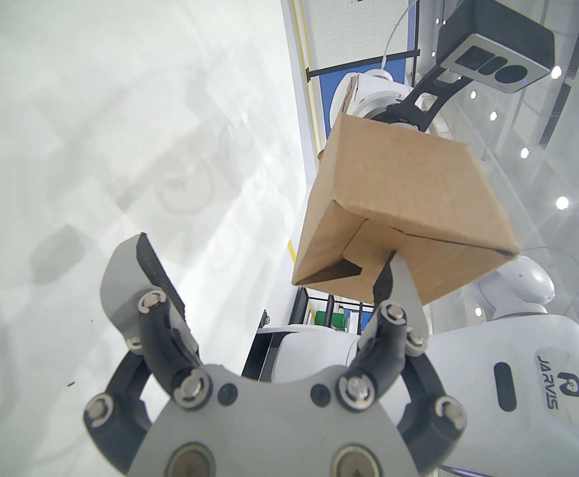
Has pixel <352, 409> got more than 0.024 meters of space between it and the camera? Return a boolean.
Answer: true
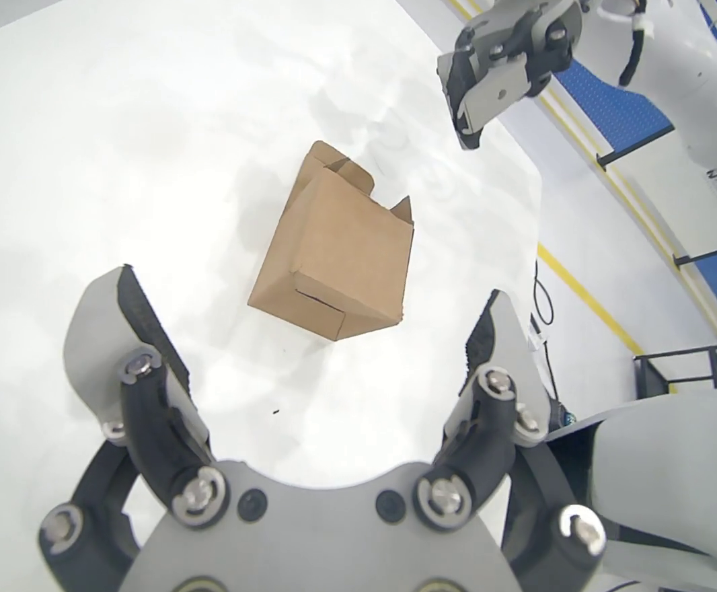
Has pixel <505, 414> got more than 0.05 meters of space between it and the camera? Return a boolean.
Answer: true
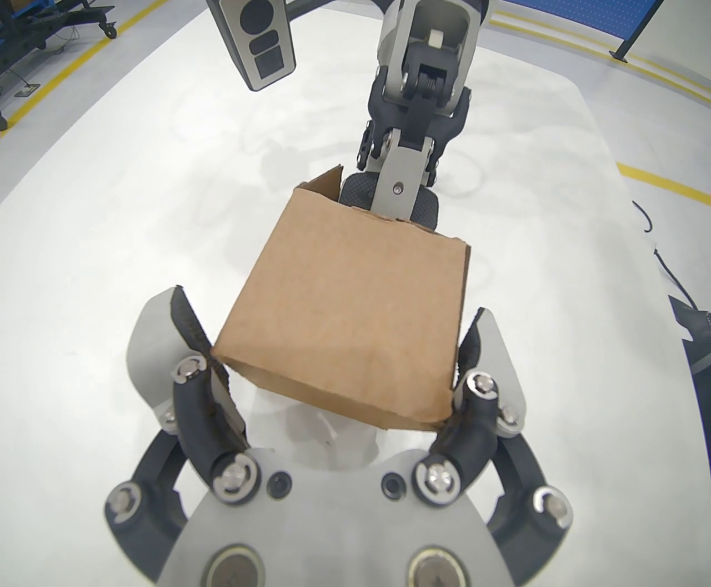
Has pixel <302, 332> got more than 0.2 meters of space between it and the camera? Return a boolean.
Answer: false
